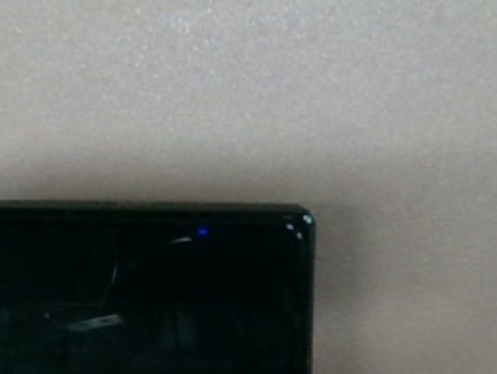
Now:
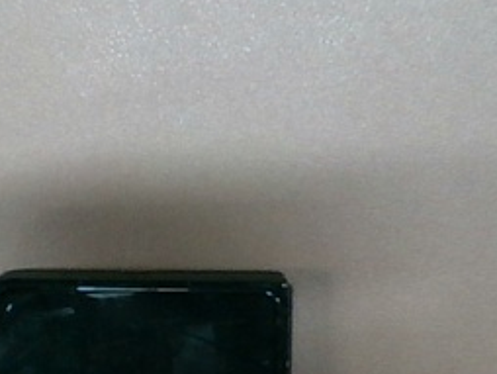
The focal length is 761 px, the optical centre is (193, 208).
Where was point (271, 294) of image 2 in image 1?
[291, 228]
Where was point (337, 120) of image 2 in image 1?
[368, 30]
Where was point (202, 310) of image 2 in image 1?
[210, 246]
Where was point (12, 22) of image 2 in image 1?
out of view
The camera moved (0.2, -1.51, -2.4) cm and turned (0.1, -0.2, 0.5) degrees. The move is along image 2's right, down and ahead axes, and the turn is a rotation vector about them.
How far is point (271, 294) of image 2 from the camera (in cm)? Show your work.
Match in image 1: (291, 228)
Lens distortion: small
Without the rotation = (291, 228) rotated by (-0.1, 0.2, -0.5) degrees = (294, 228)
Disparity in y = 228 − 294 = -66 px
Pixels from centre = 228 − 208 = 20 px
Depth = (focal length × move down − pixels from centre × move ahead) / disparity = (761 × (-1.51) − 20 × (-2.4)) / (-66) = (-1149.11 − (-48)) / (-66) = -1101.11 / (-66) = 16.7 cm
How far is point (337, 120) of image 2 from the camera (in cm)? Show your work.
Match in image 1: (368, 30)
Lens distortion: small
Without the rotation = (368, 30) rotated by (-0.1, 0.2, -0.5) degrees = (369, 30)
Disparity in y = 30 − 120 = -90 px
Pixels from centre = 30 − 208 = -178 px
Depth = (focal length × move down − pixels from centre × move ahead) / disparity = (761 × (-1.51) − (-178) × (-2.4)) / (-90) = (-1149.11 − 427.2) / (-90) = -1576.31 / (-90) = 17.5 cm
